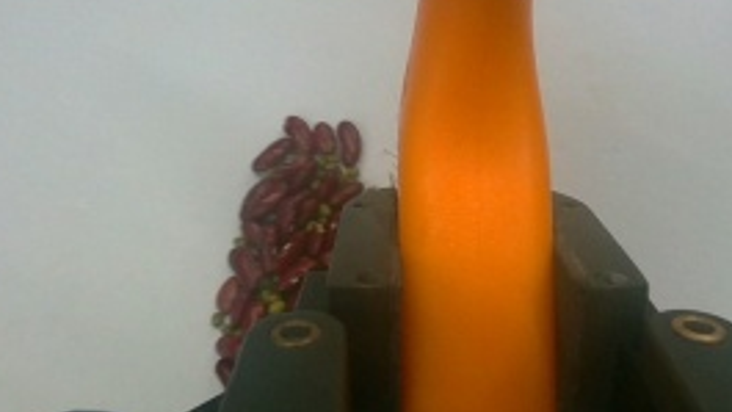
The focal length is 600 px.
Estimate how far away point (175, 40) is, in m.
0.238
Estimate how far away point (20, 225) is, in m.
0.221
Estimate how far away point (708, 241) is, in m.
0.197
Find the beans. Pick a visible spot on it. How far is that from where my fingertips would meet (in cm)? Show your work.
Where the fingertips would meet: pixel (463, 292), depth ≈ 11.2 cm
Beans: pixel (288, 233), depth ≈ 20.8 cm
Ahead = object depth - fingertip depth = 20.8 - 11.2 = 9.6 cm
Right of the fingertips ≈ -5.3 cm
Down from the fingertips ≈ -1.3 cm
Total distance = √(ahead² + right² + down²) = √(9.6² + (-5.3)² + (-1.3)²) = 11.0 cm
